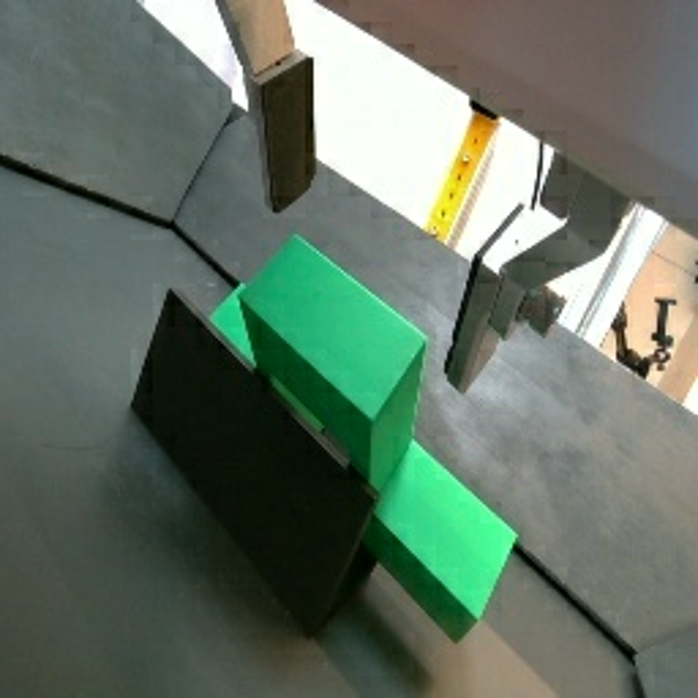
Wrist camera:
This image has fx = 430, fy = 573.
From the lens, the fixture at (252, 470) is about 0.17 meters away.
Seen from the camera, pixel (184, 372) lies at a depth of 0.19 meters.
Pixel (145, 674) and the fixture at (252, 470) are 0.07 meters apart.
The picture puts pixel (145, 674) at a depth of 0.12 meters.
The distance separating pixel (173, 317) and pixel (58, 137) is roughly 0.31 meters.
The z-distance from the camera to pixel (252, 306) is 0.15 meters.
Taking depth into account, pixel (473, 170) and pixel (184, 372) are 0.46 meters apart.
Pixel (473, 170) is farther from the camera than pixel (58, 137) by 0.15 meters.
